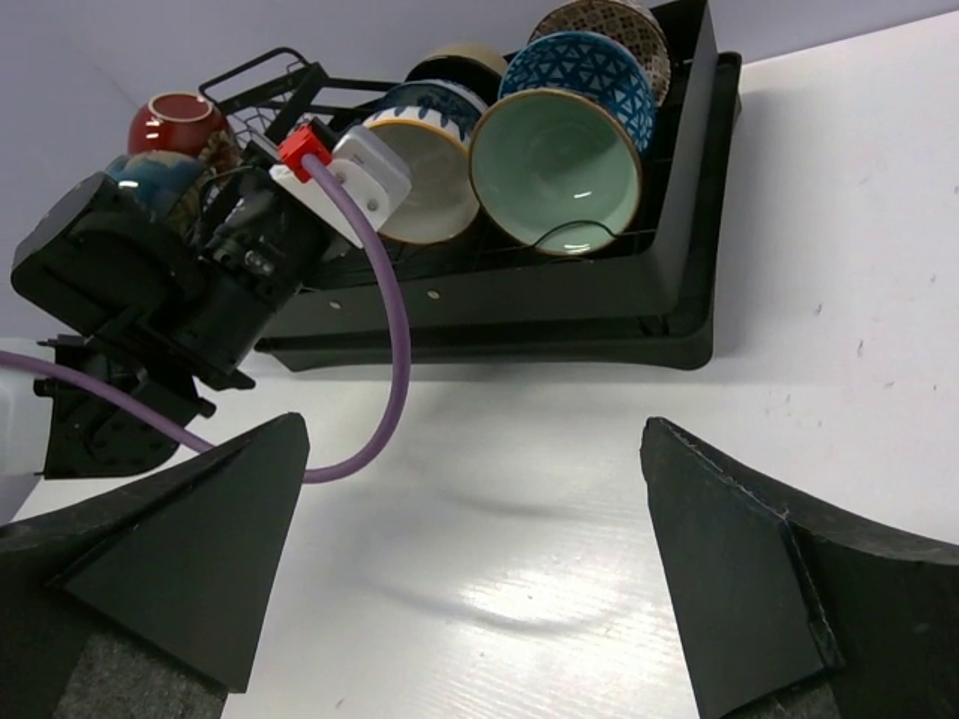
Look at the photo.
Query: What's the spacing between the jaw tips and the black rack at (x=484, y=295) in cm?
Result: 24.9 cm, roughly.
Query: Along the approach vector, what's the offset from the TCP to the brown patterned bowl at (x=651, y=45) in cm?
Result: Approx. 36.5 cm.
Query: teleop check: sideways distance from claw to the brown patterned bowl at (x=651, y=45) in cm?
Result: Maybe 11.8 cm to the right.
